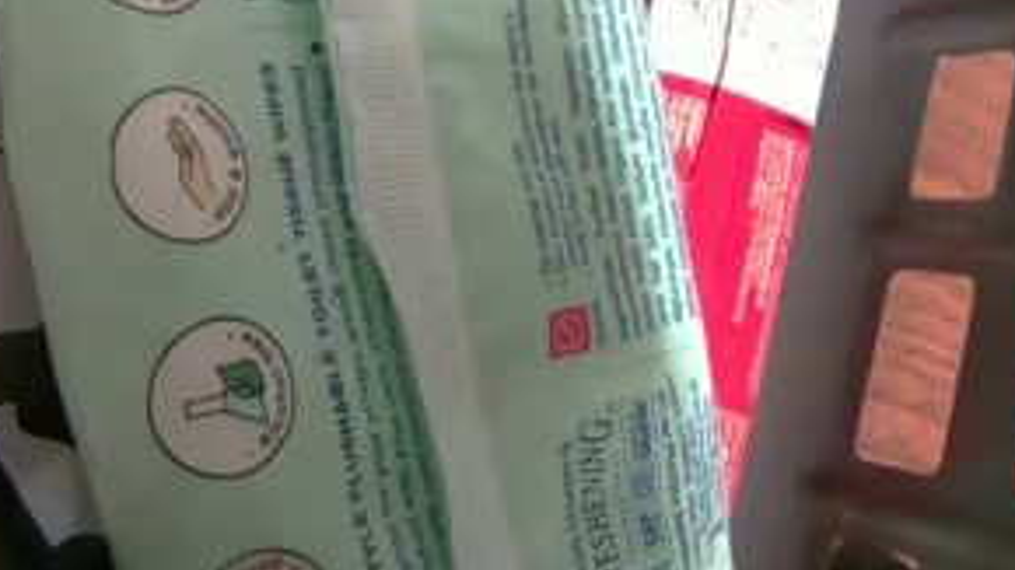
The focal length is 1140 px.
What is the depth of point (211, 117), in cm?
9.7
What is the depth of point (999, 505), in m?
0.132
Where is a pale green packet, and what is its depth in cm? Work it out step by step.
Position in the image: (215, 298)
Edge pixels: (24, 216), (337, 144)
Span in the image = sqrt((337 - 24)^2 + (216 - 144)^2) = 321 px
True span ≈ 2.7 cm
Distance = focal length * true span / span in the image = 1140 * 2.7 / 321 = 9.6 cm
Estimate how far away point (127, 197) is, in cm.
9.5
